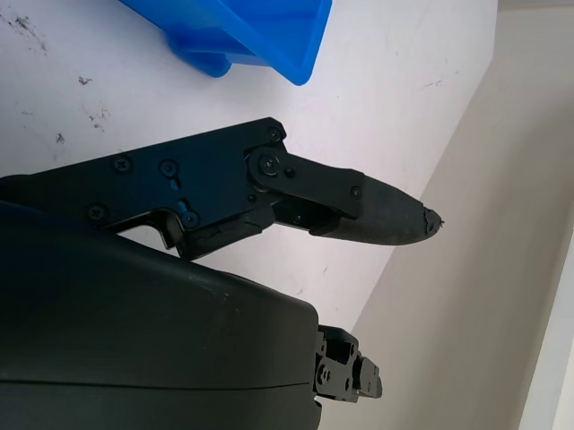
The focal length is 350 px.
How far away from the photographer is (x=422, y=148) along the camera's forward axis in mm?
554

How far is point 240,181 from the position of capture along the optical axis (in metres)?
0.08

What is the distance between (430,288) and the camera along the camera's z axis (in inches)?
22.13

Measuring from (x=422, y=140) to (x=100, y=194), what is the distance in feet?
1.79

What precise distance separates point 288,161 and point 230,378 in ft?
0.16

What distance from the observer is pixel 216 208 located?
78mm

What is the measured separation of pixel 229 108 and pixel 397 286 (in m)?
0.44

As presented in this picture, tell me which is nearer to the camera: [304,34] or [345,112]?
[304,34]

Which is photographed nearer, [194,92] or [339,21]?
[194,92]

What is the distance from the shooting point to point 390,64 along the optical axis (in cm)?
40.1

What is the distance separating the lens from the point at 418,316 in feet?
1.81

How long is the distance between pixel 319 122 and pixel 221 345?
282 mm

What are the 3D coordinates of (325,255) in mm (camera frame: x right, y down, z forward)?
(36, 47, 413)

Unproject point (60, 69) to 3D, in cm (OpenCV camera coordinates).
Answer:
(-10.6, -6.7, 15.9)

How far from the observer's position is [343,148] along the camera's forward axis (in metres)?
0.37

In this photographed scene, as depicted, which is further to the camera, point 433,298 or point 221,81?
point 433,298

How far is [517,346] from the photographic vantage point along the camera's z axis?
0.50 meters
